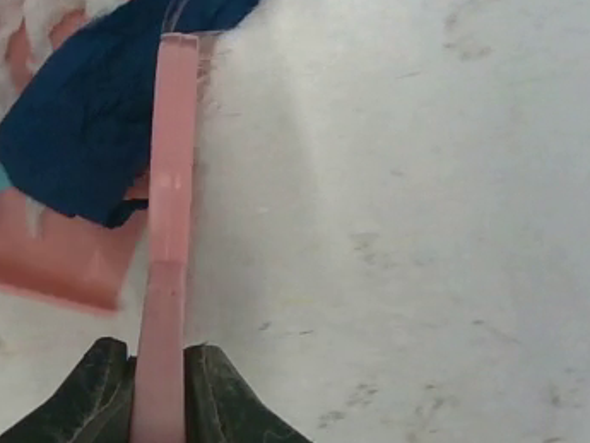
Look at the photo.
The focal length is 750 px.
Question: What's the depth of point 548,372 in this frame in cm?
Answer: 31.9

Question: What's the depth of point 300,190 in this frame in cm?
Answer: 28.7

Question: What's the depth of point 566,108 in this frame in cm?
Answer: 29.1

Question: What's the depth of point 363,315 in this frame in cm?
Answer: 30.4

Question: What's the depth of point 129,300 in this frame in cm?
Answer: 28.8

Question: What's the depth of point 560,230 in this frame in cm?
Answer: 30.3

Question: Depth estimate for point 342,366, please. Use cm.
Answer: 30.9

